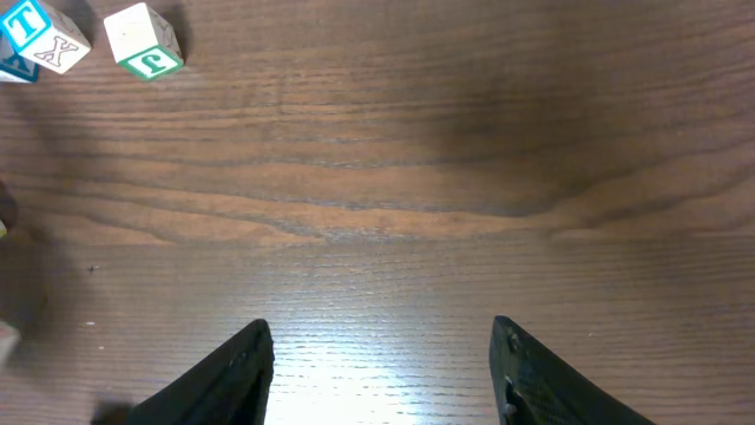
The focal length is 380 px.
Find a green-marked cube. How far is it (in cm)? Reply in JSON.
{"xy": [139, 33], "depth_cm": 23.2}
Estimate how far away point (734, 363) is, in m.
0.21
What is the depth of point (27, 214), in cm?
26.5
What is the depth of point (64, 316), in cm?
25.6
